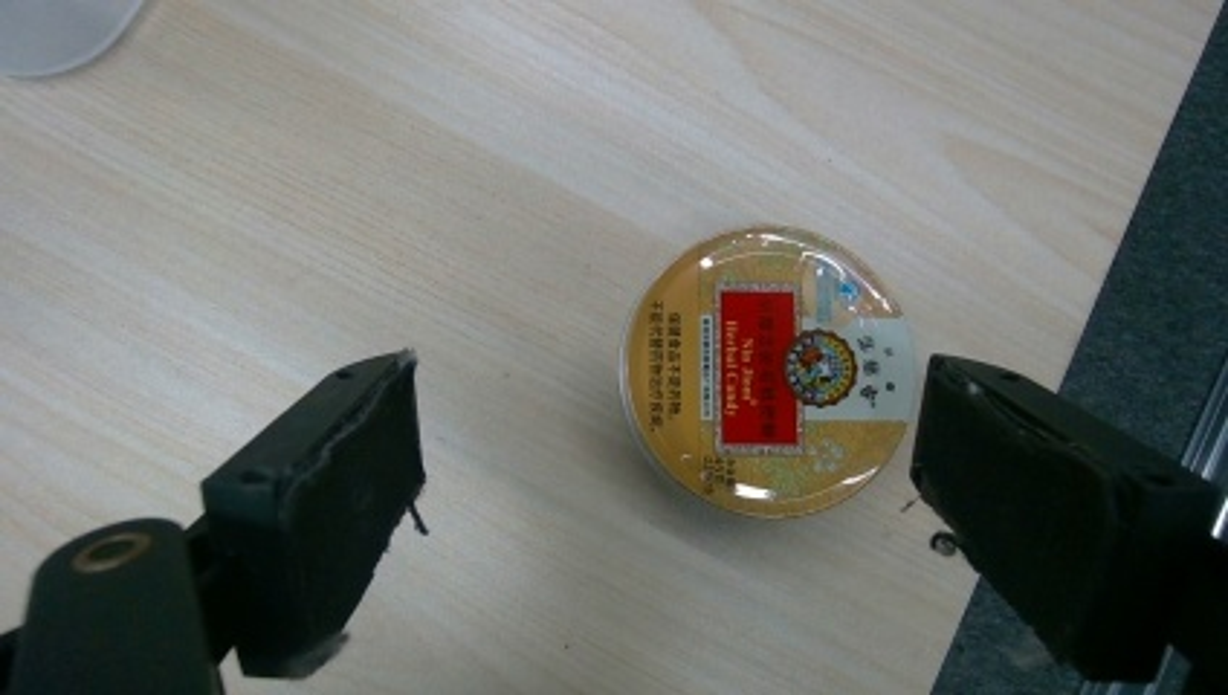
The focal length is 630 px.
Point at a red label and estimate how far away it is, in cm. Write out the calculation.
Position in the image: (760, 406)
Opposite edges: (758, 293), (758, 444)
Span in pixels = 444 − 293 = 151 px
Actual span ≈ 3.5 cm
Distance from the camera = focal length × actual span / span in pixels = 630 × 3.5 / 151 = 14.6 cm
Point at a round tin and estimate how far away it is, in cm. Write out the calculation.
Position in the image: (768, 369)
Opposite edges: (667, 270), (870, 473)
Span in pixels = √((870 − 667)² + (473 − 270)²) = 287 px
Actual span ≈ 6.6 cm
Distance from the camera = focal length × actual span / span in pixels = 630 × 6.6 / 287 = 14.5 cm
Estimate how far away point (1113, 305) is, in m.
0.713
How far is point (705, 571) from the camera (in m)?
0.164
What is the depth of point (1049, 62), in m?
0.183
